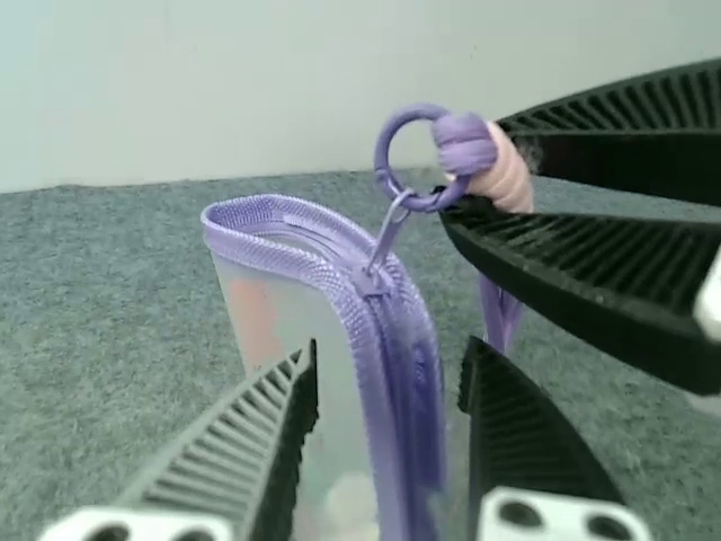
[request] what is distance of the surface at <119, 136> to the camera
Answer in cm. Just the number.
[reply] 47.2
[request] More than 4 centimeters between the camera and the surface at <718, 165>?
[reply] Yes
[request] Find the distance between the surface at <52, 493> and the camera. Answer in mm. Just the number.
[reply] 298
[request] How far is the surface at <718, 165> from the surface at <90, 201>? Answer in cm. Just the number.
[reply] 49.9
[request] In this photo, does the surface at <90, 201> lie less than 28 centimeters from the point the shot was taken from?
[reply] No
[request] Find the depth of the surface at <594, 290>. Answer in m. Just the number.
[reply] 0.090
